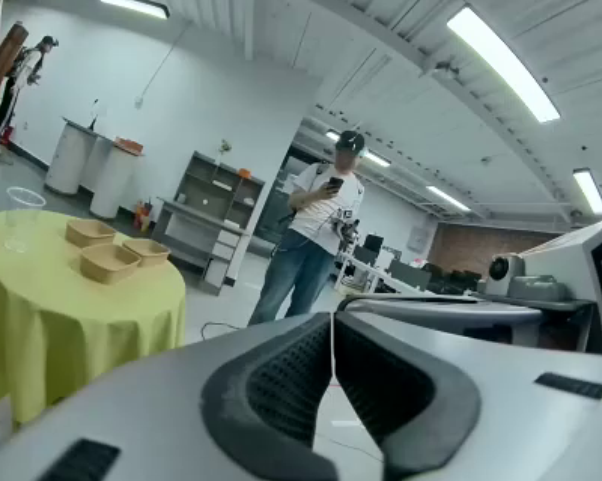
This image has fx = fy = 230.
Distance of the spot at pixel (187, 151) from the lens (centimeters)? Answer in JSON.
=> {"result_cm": 233.5}
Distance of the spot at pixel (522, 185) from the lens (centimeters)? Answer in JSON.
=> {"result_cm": 254.3}
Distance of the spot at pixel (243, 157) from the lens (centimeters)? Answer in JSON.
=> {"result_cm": 247.0}
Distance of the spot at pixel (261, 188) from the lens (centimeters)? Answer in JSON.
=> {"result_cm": 252.8}
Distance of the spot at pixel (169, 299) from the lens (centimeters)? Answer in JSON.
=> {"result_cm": 56.7}
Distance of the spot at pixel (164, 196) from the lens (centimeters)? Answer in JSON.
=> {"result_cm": 235.6}
